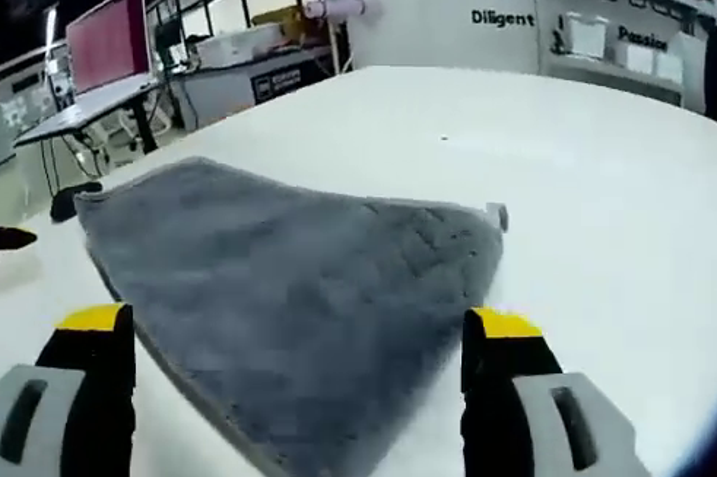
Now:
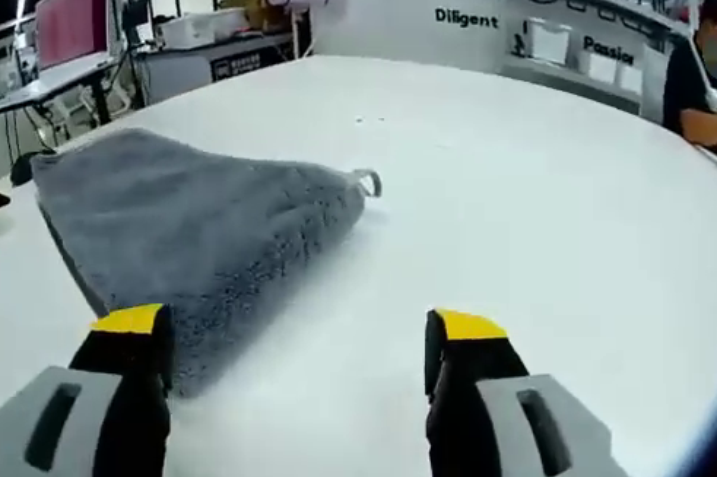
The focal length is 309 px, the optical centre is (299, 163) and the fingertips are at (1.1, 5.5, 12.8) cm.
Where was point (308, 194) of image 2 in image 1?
[456, 243]
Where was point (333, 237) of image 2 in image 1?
[487, 288]
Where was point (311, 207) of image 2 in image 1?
[466, 260]
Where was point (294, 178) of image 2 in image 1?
[430, 223]
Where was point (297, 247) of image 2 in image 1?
[460, 308]
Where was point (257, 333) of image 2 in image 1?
[411, 408]
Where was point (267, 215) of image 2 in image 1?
[412, 271]
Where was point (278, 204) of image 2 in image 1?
[421, 257]
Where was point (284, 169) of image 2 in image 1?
[411, 211]
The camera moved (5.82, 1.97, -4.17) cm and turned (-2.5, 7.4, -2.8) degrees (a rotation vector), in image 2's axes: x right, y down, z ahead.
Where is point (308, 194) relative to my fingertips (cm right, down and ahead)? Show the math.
In image 1: (456, 243)
Lens distortion: too large to triangulate
Depth: about 22.1 cm
Right of the camera = (x - centre x) * depth / focal length = (308 - 299) * 22.1 / 309 = 0.6 cm
Down from the camera = (y - centre y) * depth / focal length = (194 - 163) * 22.1 / 309 = 2.2 cm
From the fingertips = (right, down, depth) - fingertips = (0.6, 2.2, 22.1) - (1.1, 5.5, 12.8) = (-0.5, -3.3, 9.3) cm
Would the fingertips close on that exact spot? no
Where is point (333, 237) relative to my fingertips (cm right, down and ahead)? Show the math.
In image 1: (487, 288)
Lens distortion: too large to triangulate
Depth: about 20.2 cm
Right of the camera: about 2.3 cm
Down from the camera: about 5.0 cm
From the fingertips = (right, down, depth) - fingertips = (2.3, 5.0, 20.2) - (1.1, 5.5, 12.8) = (1.2, -0.5, 7.4) cm
Would the fingertips close on that exact spot? no
